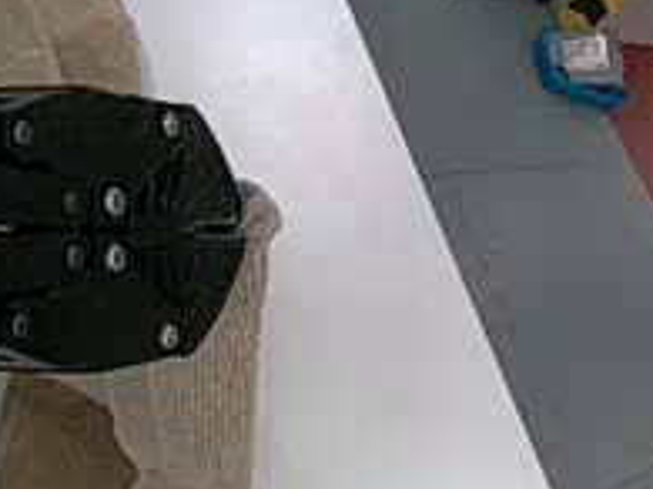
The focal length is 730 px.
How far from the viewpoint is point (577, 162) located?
2029mm

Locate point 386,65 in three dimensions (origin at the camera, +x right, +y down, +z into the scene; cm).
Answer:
(15.9, -46.1, 186.9)

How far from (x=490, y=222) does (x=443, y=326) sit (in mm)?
1277

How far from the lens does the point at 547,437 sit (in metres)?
1.515

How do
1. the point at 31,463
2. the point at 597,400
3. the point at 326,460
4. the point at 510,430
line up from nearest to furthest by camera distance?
the point at 31,463, the point at 326,460, the point at 510,430, the point at 597,400

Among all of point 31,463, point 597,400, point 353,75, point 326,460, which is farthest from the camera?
point 597,400

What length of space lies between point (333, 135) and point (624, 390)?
138.8cm

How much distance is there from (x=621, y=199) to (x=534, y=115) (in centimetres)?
36.1

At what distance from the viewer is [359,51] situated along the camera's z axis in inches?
24.57

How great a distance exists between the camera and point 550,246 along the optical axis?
1802 millimetres

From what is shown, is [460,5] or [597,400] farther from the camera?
[460,5]

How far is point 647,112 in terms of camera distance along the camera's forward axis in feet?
7.673

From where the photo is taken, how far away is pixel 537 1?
2348mm

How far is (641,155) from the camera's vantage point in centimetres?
218.7

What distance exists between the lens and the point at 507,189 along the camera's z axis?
6.037ft

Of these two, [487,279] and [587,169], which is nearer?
[487,279]

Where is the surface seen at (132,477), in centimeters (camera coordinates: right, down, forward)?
(-9.3, 11.5, 39.1)

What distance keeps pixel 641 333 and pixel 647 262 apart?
25.5cm

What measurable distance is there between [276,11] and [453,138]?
129.6 centimetres

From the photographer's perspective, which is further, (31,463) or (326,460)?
(326,460)

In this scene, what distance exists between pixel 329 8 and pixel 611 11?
6.340 ft

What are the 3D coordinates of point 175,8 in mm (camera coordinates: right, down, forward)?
(-107, -174, 564)

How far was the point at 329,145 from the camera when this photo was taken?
1.838 ft
